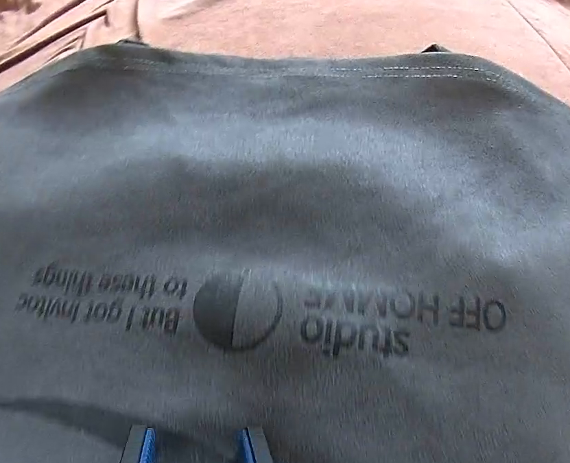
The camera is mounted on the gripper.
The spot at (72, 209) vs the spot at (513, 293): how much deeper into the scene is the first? 2.7 centimeters.
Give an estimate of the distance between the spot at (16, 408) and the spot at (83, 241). 6.3 centimeters.
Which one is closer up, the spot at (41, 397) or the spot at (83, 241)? The spot at (41, 397).
